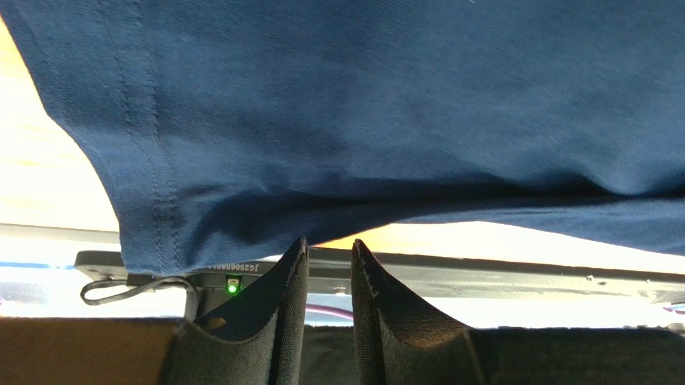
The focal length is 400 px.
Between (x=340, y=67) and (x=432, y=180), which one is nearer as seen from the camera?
(x=340, y=67)

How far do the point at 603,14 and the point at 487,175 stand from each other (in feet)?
0.23

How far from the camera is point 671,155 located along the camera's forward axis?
0.418ft

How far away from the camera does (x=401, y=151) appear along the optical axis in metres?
0.13

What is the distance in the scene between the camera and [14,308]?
1.506ft

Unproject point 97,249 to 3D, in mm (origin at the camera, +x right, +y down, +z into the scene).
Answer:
(-156, 37, 245)

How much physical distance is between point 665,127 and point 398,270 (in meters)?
0.22

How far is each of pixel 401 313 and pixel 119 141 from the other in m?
0.09

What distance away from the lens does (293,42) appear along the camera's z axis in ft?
0.28

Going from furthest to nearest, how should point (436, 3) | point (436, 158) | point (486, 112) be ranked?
point (436, 158), point (486, 112), point (436, 3)

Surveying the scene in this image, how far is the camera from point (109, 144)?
111mm

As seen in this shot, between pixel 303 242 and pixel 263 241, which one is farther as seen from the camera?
pixel 263 241

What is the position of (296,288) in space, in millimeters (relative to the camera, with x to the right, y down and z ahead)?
(-11, 23, 93)

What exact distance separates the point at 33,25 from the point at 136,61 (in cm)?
1.9

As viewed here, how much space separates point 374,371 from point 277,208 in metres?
0.11

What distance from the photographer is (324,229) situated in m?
0.17

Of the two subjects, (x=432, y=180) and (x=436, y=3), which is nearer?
(x=436, y=3)

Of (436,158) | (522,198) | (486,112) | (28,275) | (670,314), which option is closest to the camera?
(486,112)

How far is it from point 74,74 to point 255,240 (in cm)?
9.7

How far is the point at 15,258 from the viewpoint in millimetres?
258

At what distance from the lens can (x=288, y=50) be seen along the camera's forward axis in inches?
3.43

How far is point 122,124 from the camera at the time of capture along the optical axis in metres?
0.10

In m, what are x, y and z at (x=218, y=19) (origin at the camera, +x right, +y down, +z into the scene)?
(-0.025, -0.034, 0.078)
